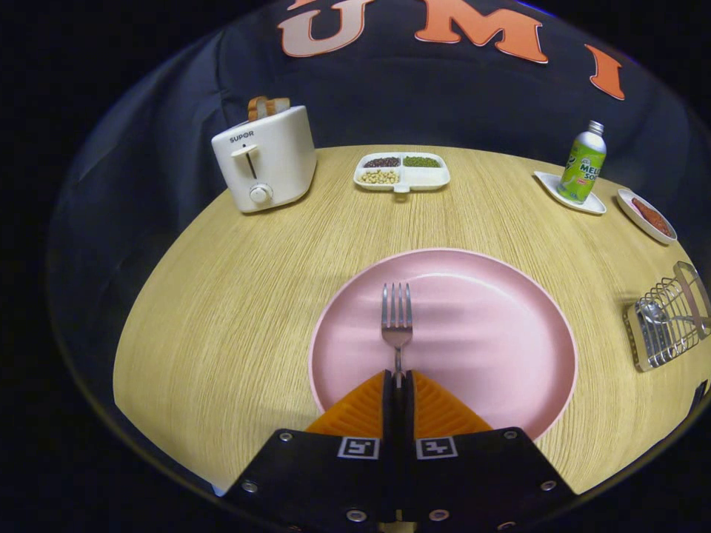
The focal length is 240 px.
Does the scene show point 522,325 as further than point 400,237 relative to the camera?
No

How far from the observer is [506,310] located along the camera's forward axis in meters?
0.179

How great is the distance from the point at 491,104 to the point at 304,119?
18.26 inches

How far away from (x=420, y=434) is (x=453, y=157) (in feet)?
1.825

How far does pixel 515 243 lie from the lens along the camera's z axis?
248mm

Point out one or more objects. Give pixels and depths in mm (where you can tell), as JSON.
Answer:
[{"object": "small white dish", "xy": [592, 206], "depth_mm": 282}, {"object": "pink plate", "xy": [483, 333], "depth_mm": 172}, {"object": "wooden table", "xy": [231, 312], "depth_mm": 233}, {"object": "toaster", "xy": [265, 158], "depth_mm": 290}, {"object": "wire cutlery holder", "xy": [667, 321]}, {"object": "green bottle", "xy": [583, 165], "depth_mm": 231}]

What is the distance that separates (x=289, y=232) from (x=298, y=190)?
0.088 m

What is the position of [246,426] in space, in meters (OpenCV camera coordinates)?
(-0.101, 0.148, 0.145)

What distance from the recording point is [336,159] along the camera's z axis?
19.65 inches

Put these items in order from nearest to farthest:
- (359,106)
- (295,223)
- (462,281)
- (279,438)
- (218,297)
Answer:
(279,438)
(462,281)
(218,297)
(295,223)
(359,106)

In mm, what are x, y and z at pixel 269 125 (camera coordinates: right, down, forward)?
(-122, -210, 253)

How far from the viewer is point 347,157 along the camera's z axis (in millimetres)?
500

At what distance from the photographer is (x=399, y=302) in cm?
20.2

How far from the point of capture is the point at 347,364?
170 millimetres

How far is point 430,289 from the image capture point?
0.210 metres

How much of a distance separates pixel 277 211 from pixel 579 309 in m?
0.431

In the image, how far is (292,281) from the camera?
0.252 metres

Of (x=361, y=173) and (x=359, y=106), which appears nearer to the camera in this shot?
(x=361, y=173)
